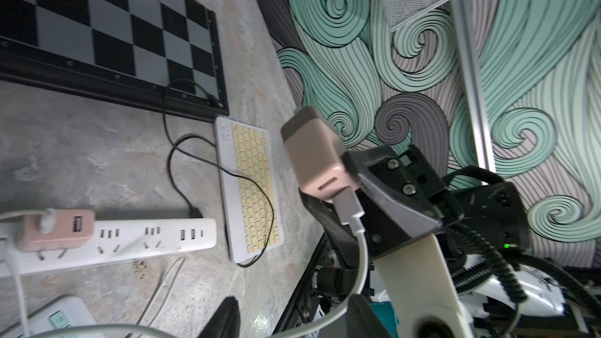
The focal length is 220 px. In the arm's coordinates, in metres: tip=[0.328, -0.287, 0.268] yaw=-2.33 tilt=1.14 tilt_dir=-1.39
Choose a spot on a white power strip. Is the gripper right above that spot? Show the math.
White power strip: at (123, 239)
Where the gripper would land: (107, 281)
Gap right in the image ≈ -0.002 m
Gap up in the image ≈ 0.040 m
Image right, in the arm's axes = (cos(yaw), sin(yaw)) = (cos(-2.33), sin(-2.33)) = (-0.688, -0.725)
Image up, in the arm's axes = (-sin(yaw), cos(yaw)) = (0.725, -0.688)
Move = gap right × image right + gap up × image up = -0.002 × (-0.688, -0.725) + 0.040 × (0.725, -0.688) = (0.030, -0.026) m
Goal = tip + move = (0.328, -0.287) + (0.030, -0.026) = (0.358, -0.313) m
Distance to move = √(0.030² + (-0.026)²) = 0.040 m
Lined up (within 0.02 m)? 0.040 ≥ 0.02, so no
